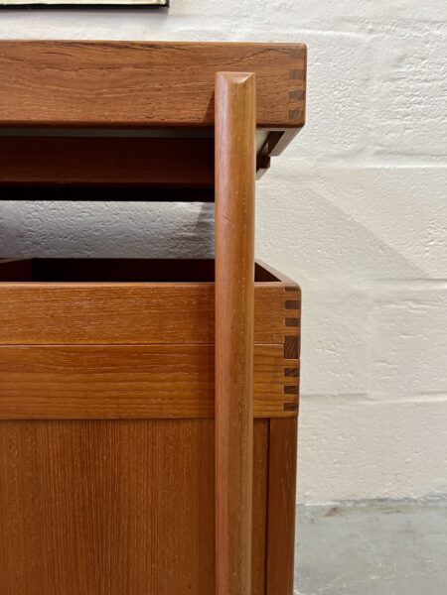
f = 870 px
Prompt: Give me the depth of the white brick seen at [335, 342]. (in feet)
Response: 5 feet.

